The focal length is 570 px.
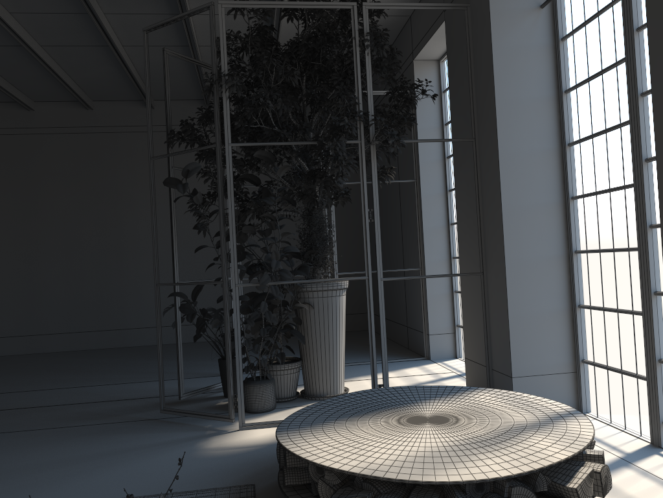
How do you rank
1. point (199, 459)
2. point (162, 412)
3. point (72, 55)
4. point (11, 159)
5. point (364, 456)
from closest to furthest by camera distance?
point (364, 456) < point (199, 459) < point (162, 412) < point (72, 55) < point (11, 159)

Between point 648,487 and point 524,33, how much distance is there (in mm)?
3327

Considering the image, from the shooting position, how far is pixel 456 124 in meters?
5.32

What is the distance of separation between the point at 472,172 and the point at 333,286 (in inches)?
63.7

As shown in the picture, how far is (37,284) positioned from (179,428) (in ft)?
21.3

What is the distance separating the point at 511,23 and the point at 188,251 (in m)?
7.16

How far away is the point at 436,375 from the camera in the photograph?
20.4 ft

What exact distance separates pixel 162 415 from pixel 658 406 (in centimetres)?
388

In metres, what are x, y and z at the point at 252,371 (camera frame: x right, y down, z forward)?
(-0.69, 1.08, 5.07)

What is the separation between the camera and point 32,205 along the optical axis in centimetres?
986

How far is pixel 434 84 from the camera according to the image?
23.8 ft

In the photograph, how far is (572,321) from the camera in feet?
14.8

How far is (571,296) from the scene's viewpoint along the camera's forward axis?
453cm

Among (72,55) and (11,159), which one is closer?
(72,55)

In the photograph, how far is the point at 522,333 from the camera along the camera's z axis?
176 inches

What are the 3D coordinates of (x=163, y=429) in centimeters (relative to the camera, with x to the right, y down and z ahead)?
(-136, 146, 465)

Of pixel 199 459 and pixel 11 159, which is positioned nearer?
pixel 199 459

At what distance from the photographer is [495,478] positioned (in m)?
2.36

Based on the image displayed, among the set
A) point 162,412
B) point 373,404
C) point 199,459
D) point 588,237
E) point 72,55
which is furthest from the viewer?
point 72,55

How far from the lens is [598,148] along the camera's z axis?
415cm

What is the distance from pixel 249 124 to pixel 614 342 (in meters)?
3.20

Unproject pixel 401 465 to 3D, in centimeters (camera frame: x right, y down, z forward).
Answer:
(31, 95, 253)

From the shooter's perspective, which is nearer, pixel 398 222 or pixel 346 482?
pixel 346 482
